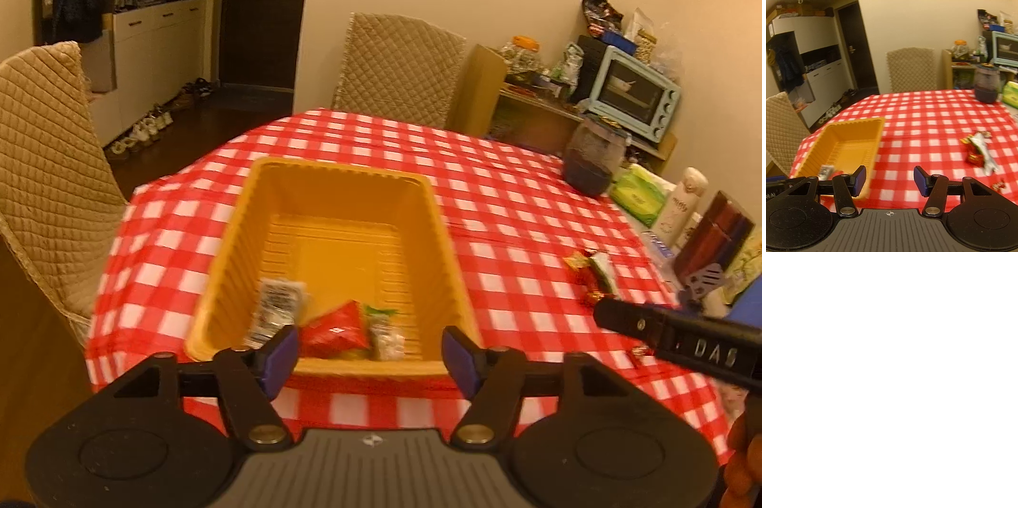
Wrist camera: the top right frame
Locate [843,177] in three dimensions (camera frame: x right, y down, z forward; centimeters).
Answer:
(-3.3, 3.5, 8.9)

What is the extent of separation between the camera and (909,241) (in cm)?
3.8

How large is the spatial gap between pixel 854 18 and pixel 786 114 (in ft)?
9.39

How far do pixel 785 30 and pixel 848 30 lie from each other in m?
1.61

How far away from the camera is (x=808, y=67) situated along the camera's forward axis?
2136mm

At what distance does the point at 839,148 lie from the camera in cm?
45.8

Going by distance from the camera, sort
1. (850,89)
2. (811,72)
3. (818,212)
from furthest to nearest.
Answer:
(850,89) > (811,72) > (818,212)

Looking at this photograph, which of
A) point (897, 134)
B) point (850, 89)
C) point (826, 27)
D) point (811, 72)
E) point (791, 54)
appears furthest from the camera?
point (850, 89)

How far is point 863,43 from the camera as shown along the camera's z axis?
110.70 inches

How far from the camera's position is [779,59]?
1.53 metres

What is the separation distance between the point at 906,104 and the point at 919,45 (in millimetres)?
981

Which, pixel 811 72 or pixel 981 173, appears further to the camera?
pixel 811 72

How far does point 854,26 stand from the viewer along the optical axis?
2622 millimetres

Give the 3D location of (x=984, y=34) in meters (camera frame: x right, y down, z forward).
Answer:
(0.868, -0.873, 0.947)

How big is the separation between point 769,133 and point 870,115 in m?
0.72

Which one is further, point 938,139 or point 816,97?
point 816,97

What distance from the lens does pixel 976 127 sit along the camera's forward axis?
424mm

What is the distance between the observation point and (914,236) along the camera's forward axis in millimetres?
40

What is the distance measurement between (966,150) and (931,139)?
0.11 meters

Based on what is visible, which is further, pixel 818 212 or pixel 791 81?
pixel 791 81

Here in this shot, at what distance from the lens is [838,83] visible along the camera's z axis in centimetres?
284.7

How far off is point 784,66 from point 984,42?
2555 mm

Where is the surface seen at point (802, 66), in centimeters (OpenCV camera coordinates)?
(-144.9, -98.6, 188.5)
